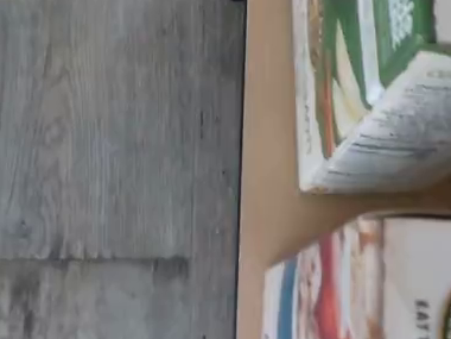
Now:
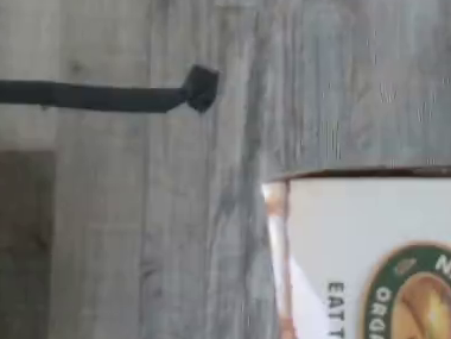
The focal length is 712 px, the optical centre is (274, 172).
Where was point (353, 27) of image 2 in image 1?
[50, 5]
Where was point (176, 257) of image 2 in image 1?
out of view
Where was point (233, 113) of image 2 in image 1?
out of view
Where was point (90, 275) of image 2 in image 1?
out of view
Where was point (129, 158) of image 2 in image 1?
out of view
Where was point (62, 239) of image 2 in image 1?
out of view
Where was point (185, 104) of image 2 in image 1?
out of view
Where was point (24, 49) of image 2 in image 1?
out of view
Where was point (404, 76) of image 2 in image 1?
[108, 61]
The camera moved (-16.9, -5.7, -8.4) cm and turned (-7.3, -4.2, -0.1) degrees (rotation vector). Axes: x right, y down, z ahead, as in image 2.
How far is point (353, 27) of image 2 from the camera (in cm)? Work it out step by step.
Same point in image 1: (50, 5)
Lens distortion: small
Corrected for the turn = (50, 5) rotated by (7.3, 4.2, 0.1) degrees = (99, -90)
Shift in x = 99 - 353 = -254 px
Pixels from centre = 99 - 274 = -175 px
Depth = (focal length · move right - pixels from centre · move ahead) / shift = (712 · (-16.9) - (-175) · (-8.4)) / (-254) = (-12032.8 - 1470) / (-254) = -13502.8 / (-254) = 53.2 cm
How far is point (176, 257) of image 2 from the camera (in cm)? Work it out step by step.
Same point in image 1: out of view, so can't triangulate
Depth by eye ≈ 52.4 cm
